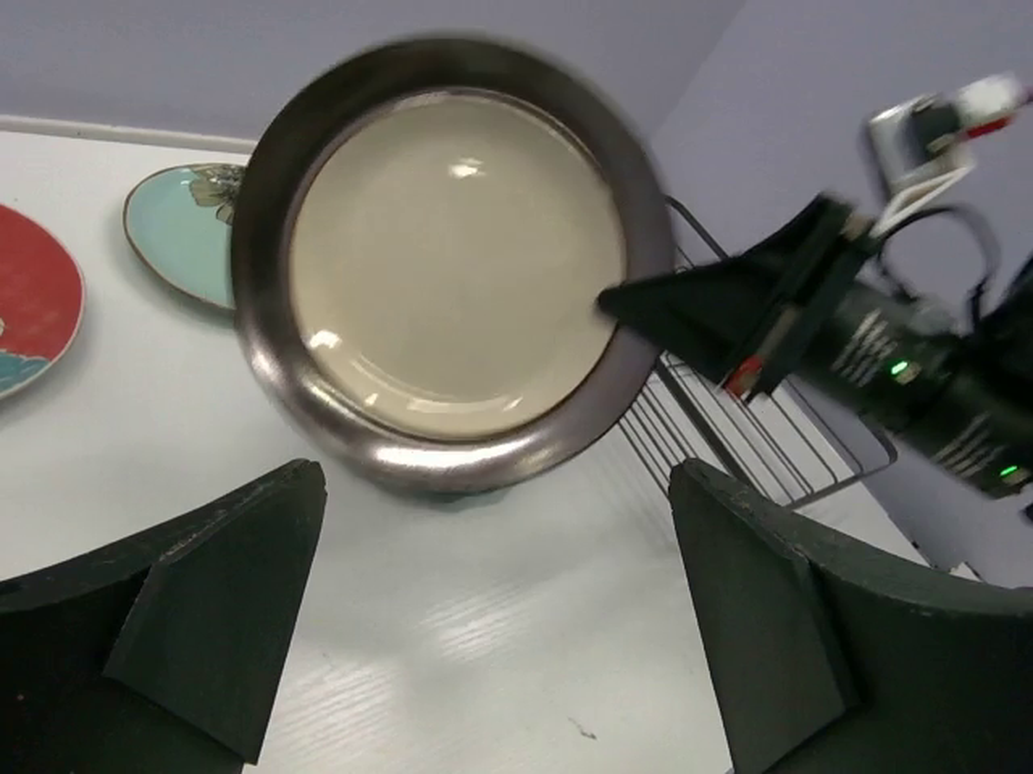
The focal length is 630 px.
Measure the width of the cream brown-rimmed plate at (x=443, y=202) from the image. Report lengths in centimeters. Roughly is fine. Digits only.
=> 19
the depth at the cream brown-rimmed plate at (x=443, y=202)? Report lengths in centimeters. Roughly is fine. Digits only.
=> 33
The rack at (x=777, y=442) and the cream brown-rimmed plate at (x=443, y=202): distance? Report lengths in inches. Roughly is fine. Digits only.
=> 22
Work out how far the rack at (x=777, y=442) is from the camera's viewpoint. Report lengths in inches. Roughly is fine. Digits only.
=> 29
